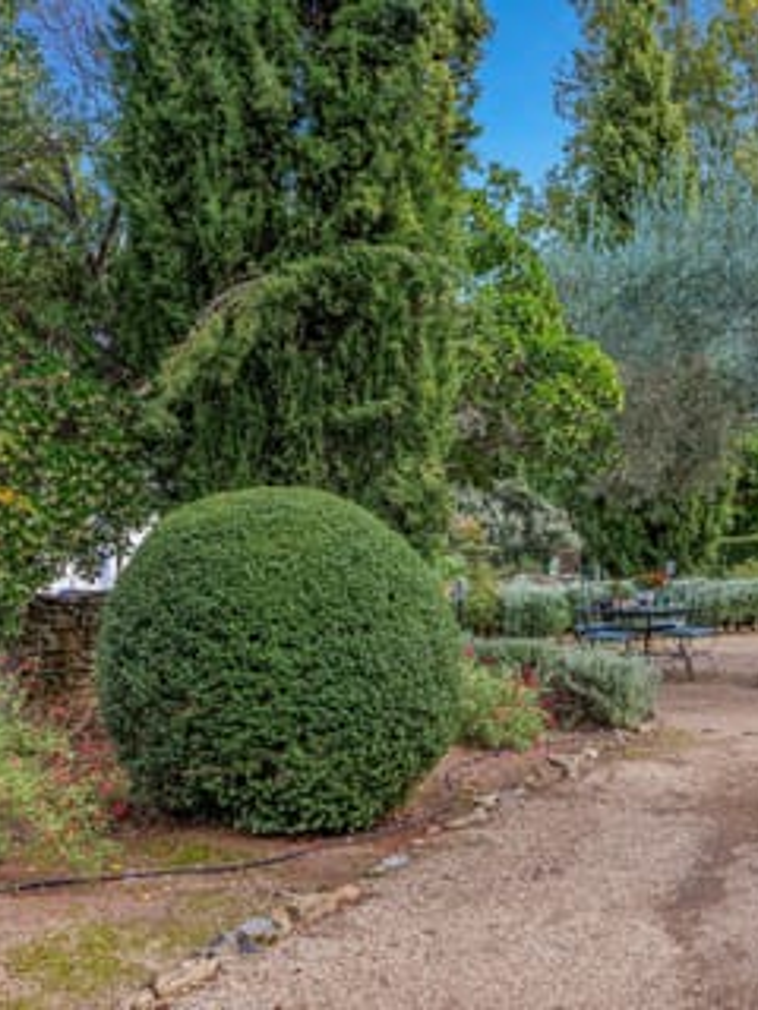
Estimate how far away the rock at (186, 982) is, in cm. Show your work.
Endpoints: (155, 996), (221, 960)
True span ≈ 23.2 cm
Span in pixels = √((221 − 155)² + (996 − 960)²) = 75 px
Focal length ≈ 1130 px
Distance = focal length × true span ÷ span in pixels = 1130 × 23.2 ÷ 75 = 349.5 cm
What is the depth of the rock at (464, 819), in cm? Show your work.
Endpoints: (446, 829), (488, 809)
True span ≈ 22.6 cm
Span in pixels = √((488 − 446)² + (829 − 809)²) = 47 px
Distance = focal length × true span ÷ span in pixels = 1130 × 22.6 ÷ 47 = 543.4 cm
